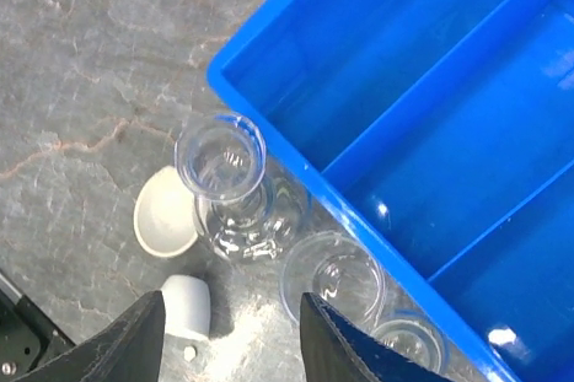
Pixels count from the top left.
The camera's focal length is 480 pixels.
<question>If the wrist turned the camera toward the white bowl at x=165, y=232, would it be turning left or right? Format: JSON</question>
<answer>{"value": "left"}</answer>
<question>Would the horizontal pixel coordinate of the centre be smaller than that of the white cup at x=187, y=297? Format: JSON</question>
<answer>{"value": "no"}</answer>
